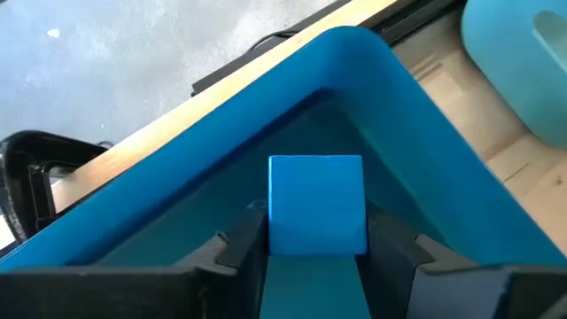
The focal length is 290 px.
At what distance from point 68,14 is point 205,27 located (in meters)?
0.548

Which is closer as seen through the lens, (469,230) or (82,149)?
(469,230)

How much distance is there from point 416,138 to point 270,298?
122 millimetres

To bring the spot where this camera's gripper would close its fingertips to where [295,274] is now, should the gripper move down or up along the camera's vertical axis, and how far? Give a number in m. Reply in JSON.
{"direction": "down", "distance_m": 0.048}

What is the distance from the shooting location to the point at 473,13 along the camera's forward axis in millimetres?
166

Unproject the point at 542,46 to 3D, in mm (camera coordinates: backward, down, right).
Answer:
(-136, -55, 123)

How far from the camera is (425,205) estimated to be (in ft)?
0.563

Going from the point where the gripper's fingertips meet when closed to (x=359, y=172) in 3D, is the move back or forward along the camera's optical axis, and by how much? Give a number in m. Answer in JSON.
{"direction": "back", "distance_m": 0.022}

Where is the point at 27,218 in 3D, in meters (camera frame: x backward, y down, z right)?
(-0.149, 0.029, -0.135)

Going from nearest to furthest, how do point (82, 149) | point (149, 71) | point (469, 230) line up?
point (469, 230) < point (82, 149) < point (149, 71)

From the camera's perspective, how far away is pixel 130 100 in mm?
1066

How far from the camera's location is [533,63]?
0.146 m

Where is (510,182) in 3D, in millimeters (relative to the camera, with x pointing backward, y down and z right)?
(-177, 13, 141)

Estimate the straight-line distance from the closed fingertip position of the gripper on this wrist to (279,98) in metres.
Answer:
0.068

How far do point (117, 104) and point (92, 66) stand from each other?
0.606 ft

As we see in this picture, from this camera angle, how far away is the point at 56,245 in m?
0.132

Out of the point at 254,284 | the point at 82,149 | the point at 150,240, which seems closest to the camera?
the point at 254,284

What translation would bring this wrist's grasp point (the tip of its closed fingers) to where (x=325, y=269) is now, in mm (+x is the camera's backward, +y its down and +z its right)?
(-62, 45, 14)

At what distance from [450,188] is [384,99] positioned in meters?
0.055

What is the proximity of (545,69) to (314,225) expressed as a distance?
15.0cm

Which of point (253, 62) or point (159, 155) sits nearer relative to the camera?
point (159, 155)

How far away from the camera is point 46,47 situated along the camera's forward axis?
1.102 metres

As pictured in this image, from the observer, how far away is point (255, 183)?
0.180m

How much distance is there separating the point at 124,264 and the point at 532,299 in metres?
0.202

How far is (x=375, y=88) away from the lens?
5.67 inches

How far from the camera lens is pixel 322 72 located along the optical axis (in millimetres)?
155

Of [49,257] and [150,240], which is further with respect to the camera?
[150,240]
